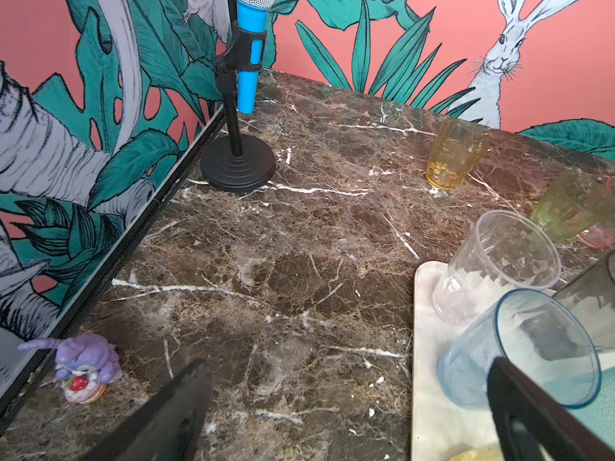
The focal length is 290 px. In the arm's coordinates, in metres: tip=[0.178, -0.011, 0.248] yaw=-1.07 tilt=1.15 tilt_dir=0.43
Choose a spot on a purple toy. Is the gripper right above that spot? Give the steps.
Purple toy: at (84, 355)
Where the gripper would land: (298, 431)
Gap right in the picture ~ -0.189 m
Gap up in the picture ~ 0.045 m
Picture right, in the arm's axes = (cos(yaw), sin(yaw)) = (cos(-1.07), sin(-1.07)) = (0.480, -0.877)
Picture up, in the arm's axes = (-sin(yaw), cos(yaw)) = (0.877, 0.480)
Move = gap right * picture right + gap up * picture up = -0.189 * (0.480, -0.877) + 0.045 * (0.877, 0.480) = (-0.051, 0.187) m
New position = tip + move = (0.178, -0.011) + (-0.051, 0.187) = (0.127, 0.176) m
Distance to move = sqrt((-0.051)**2 + 0.187**2) = 0.194 m
Lined up (within 0.02 m)? 0.194 >= 0.02, so no
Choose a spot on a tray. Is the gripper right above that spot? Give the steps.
Tray: at (449, 429)
Where the gripper would land: (298, 431)
Gap right in the picture ~ 0.156 m
Gap up in the picture ~ 0.001 m
Picture right, in the arm's axes = (cos(yaw), sin(yaw)) = (cos(-1.07), sin(-1.07)) = (0.480, -0.877)
Picture up, in the arm's axes = (-sin(yaw), cos(yaw)) = (0.877, 0.480)
Move = gap right * picture right + gap up * picture up = 0.156 * (0.480, -0.877) + 0.001 * (0.877, 0.480) = (0.076, -0.136) m
New position = tip + move = (0.178, -0.011) + (0.076, -0.136) = (0.254, -0.147) m
Distance to move = sqrt(0.076**2 + (-0.136)**2) = 0.156 m
Lined up (within 0.02 m)? 0.156 >= 0.02, so no
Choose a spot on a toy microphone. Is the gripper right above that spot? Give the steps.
Toy microphone: at (251, 0)
Where the gripper would land: (298, 431)
Gap right in the picture ~ -0.098 m
Gap up in the picture ~ 0.346 m
Picture right, in the arm's axes = (cos(yaw), sin(yaw)) = (cos(-1.07), sin(-1.07)) = (0.480, -0.877)
Picture up, in the arm's axes = (-sin(yaw), cos(yaw)) = (0.877, 0.480)
Move = gap right * picture right + gap up * picture up = -0.098 * (0.480, -0.877) + 0.346 * (0.877, 0.480) = (0.256, 0.252) m
New position = tip + move = (0.178, -0.011) + (0.256, 0.252) = (0.434, 0.241) m
Distance to move = sqrt(0.256**2 + 0.252**2) = 0.359 m
Lined up (within 0.02 m)? 0.359 >= 0.02, so no
